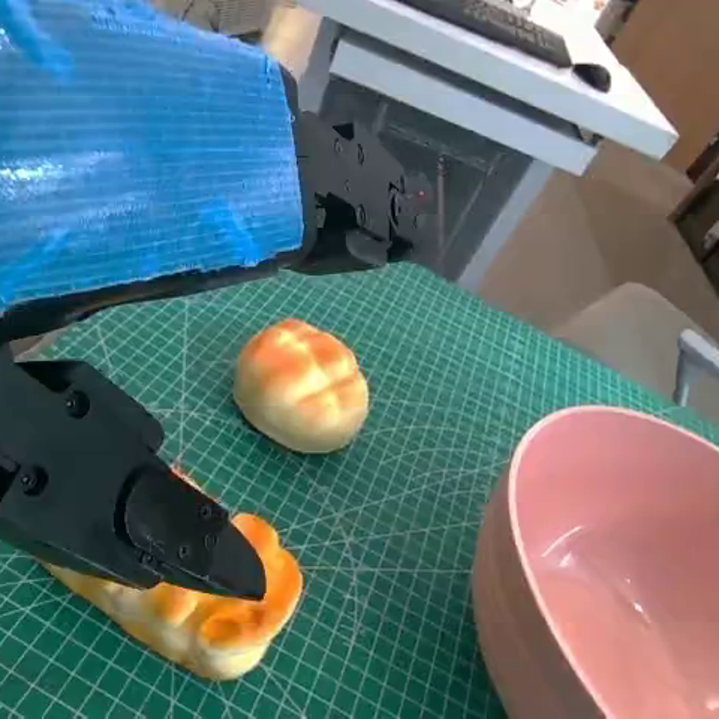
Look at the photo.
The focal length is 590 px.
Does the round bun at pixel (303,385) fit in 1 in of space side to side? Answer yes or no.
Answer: No.
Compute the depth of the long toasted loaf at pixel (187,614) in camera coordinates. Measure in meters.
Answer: Close to 0.21 m.
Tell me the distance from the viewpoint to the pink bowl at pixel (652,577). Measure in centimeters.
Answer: The camera is 32 cm from the pink bowl at pixel (652,577).
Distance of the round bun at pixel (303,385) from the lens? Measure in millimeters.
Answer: Depth: 306 mm.
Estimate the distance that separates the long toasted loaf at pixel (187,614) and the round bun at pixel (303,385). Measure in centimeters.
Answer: Just about 13 cm.
